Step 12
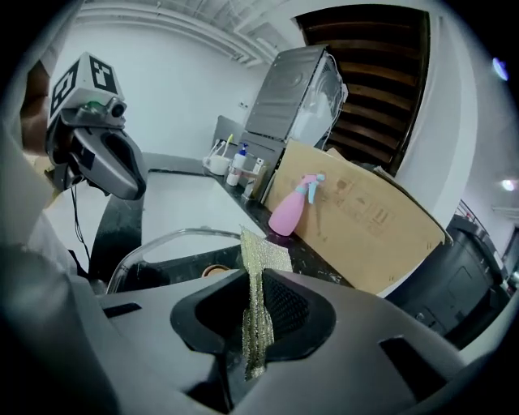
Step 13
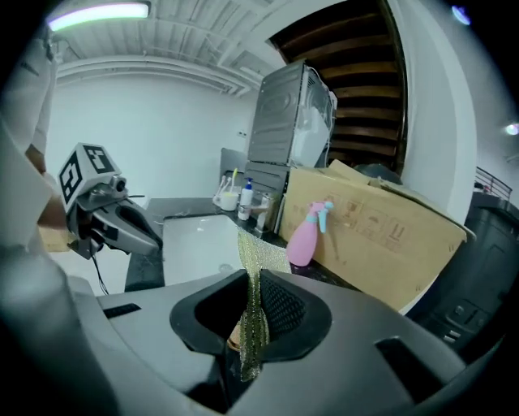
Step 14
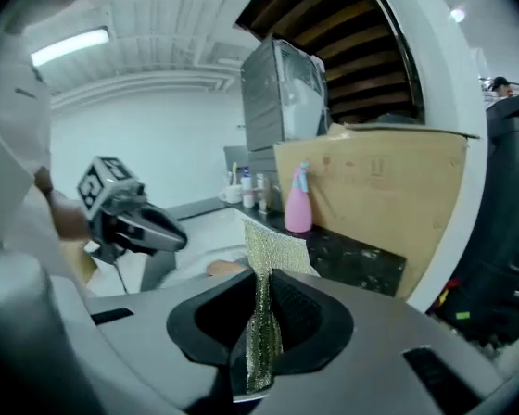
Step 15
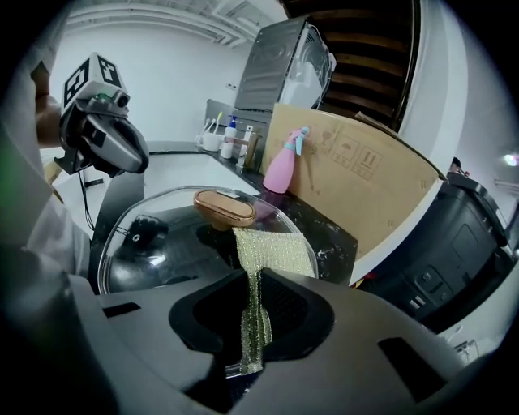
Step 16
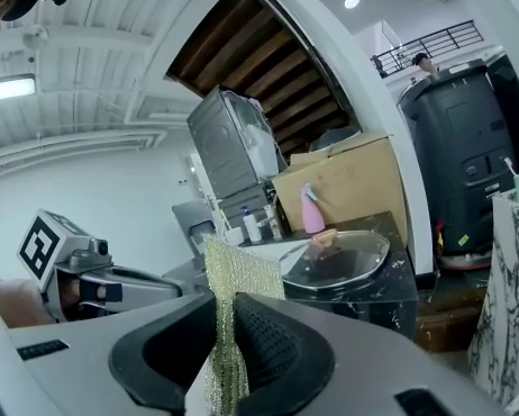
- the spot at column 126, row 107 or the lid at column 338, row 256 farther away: The spot at column 126, row 107.
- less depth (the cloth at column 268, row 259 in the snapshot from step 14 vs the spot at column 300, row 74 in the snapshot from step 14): The cloth at column 268, row 259 in the snapshot from step 14.
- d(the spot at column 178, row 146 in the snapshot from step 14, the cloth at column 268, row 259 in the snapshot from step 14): 253.7 cm.
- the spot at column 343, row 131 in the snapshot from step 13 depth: 146.8 cm.
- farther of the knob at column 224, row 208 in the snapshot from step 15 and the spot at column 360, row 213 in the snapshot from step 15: The spot at column 360, row 213 in the snapshot from step 15.
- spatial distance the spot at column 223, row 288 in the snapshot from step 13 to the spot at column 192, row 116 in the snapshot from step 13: 254.2 cm.
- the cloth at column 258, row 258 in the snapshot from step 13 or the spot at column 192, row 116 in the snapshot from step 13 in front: The cloth at column 258, row 258 in the snapshot from step 13.
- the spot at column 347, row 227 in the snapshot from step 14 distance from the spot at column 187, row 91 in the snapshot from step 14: 292.5 cm.
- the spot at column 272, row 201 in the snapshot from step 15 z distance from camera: 33.6 cm.
